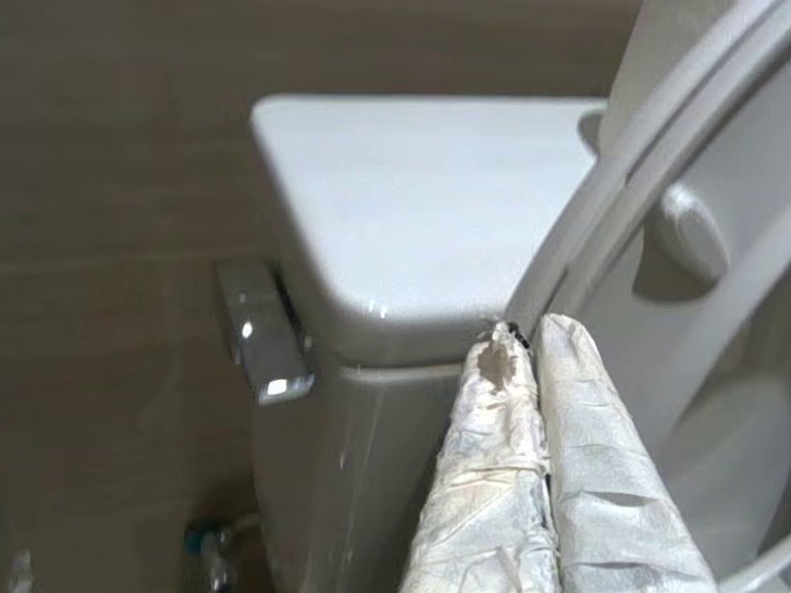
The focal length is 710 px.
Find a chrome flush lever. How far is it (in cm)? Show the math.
Position in the image: (264, 335)
Edges: (231, 341), (289, 317)
Size in the image = √((289 - 231)² + (341 - 317)²) = 63 px
Physical size ≈ 2.6 cm
Distance = focal length · physical size / size in the image = 710 · 2.6 / 63 = 29.3 cm
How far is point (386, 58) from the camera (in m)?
0.469
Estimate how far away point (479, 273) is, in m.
0.280
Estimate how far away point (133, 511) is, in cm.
70.3
